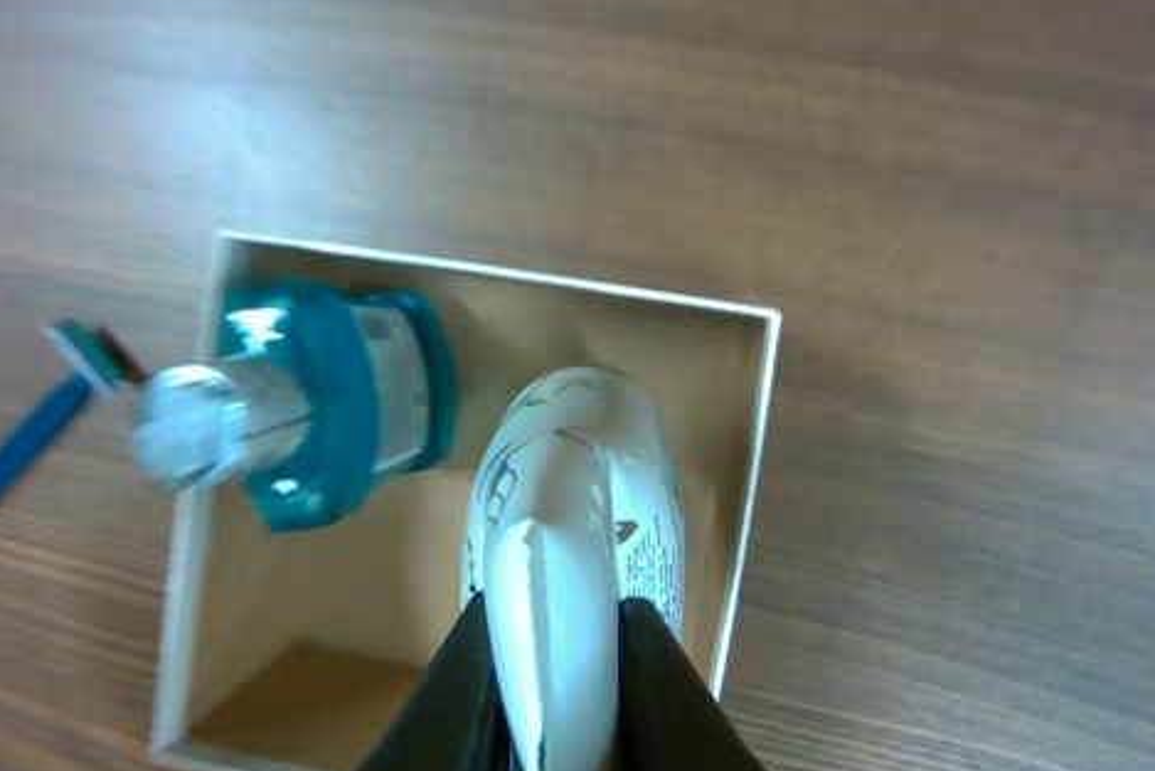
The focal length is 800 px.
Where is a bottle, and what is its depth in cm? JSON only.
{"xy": [316, 412], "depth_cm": 22.6}
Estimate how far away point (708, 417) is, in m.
0.346
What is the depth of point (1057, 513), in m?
0.332
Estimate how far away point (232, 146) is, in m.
0.372
